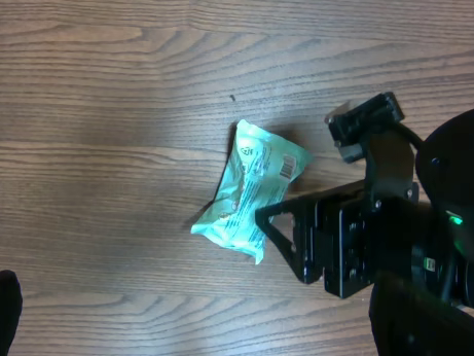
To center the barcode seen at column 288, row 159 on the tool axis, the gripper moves 10 centimetres right and 6 centimetres down.
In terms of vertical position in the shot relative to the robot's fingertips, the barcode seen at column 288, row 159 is further up.
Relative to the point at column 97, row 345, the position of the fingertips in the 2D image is higher.
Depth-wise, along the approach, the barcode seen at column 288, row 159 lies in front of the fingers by 23 centimetres.
